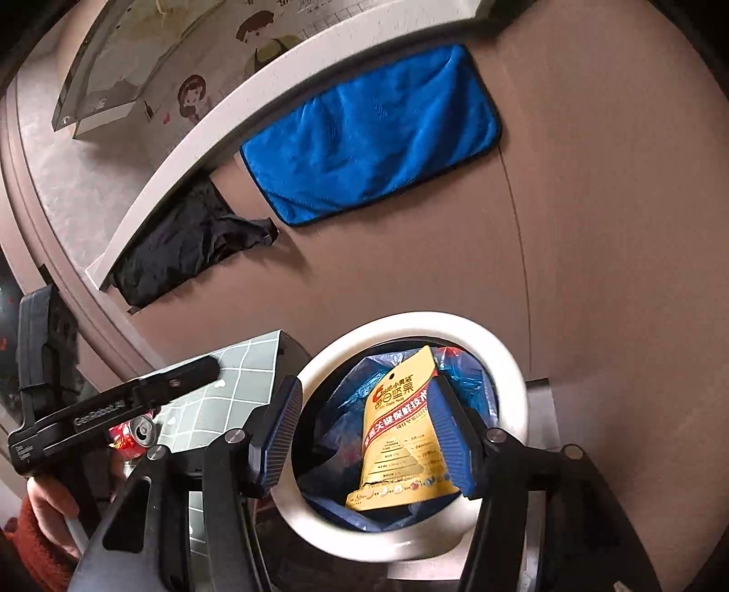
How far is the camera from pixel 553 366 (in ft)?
1.58

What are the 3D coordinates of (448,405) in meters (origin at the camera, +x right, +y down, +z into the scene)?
(0.031, 0.035, 0.093)

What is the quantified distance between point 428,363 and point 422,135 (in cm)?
26.9

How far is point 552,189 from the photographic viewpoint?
0.27m

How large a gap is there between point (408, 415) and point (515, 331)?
1.183 feet

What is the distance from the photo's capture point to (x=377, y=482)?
0.19m

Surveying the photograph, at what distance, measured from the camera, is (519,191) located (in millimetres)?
319

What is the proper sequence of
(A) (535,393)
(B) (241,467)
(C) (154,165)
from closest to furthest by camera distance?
(B) (241,467) → (A) (535,393) → (C) (154,165)

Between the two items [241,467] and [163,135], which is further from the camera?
[163,135]

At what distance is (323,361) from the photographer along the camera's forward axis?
29.5cm

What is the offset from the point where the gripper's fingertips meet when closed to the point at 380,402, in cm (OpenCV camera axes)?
(1.6, 5.4, 13.1)

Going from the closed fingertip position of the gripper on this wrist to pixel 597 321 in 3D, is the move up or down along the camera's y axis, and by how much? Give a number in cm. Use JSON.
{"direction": "up", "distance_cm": 2.2}

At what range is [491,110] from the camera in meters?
0.25

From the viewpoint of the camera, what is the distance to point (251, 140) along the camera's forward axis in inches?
13.47

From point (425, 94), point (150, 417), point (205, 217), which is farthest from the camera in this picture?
point (205, 217)

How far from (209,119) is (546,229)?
535 millimetres

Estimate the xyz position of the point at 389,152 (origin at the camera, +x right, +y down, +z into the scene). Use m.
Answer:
(0.035, -0.200, 0.320)

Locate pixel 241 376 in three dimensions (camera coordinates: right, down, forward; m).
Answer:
(-0.159, 0.089, 0.341)

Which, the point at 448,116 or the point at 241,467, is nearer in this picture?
the point at 241,467

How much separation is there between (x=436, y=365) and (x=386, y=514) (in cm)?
13.6

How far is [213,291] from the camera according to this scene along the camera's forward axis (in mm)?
592

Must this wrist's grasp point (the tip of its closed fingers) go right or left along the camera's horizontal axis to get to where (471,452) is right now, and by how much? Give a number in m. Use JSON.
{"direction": "right", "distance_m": 0.030}

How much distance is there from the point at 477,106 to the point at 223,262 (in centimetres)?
52.6

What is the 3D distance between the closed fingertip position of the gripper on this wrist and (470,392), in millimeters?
122

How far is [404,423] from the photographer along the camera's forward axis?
0.728 ft

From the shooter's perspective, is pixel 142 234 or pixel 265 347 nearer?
pixel 265 347
